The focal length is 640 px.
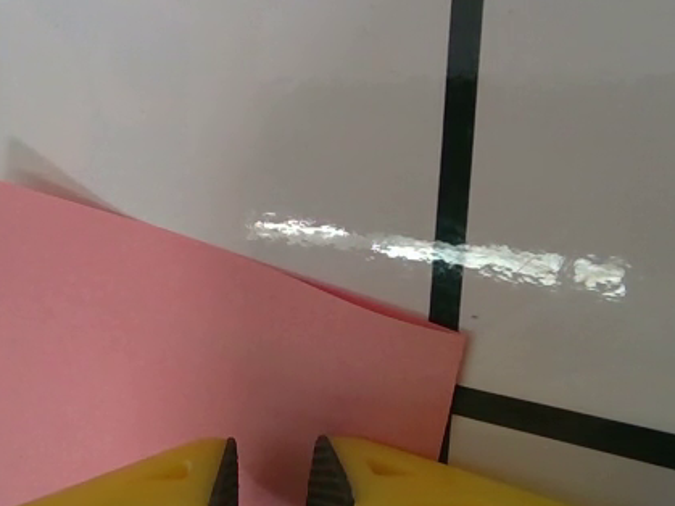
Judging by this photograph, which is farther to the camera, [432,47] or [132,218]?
[132,218]

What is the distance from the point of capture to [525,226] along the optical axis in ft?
0.255

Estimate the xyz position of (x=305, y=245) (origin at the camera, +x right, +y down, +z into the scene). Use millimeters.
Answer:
(-5, -1, 92)

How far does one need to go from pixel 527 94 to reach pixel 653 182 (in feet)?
0.055

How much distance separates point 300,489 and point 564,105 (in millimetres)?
64

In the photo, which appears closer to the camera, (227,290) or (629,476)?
(629,476)

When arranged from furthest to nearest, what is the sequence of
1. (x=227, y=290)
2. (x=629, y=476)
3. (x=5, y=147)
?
(x=5, y=147)
(x=227, y=290)
(x=629, y=476)

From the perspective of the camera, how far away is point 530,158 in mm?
77

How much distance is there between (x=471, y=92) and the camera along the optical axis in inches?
3.10

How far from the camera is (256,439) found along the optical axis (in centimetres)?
9.8

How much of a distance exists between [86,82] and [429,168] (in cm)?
6.5

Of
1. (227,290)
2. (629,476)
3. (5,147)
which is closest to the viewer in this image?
(629,476)

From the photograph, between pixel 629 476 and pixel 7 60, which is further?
pixel 7 60

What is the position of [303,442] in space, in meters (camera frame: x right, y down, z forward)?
(-0.005, 0.028, 0.094)

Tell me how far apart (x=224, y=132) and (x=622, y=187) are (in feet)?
0.179

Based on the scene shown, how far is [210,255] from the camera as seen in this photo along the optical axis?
9.9 centimetres

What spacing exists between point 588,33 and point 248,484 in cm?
7.8

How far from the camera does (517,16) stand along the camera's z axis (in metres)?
0.076

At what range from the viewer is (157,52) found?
0.100m

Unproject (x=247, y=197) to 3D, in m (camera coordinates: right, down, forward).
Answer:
(-0.014, -0.008, 0.095)

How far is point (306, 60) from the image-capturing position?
0.290ft

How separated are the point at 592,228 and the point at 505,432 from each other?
27 mm

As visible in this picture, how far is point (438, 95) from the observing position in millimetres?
81
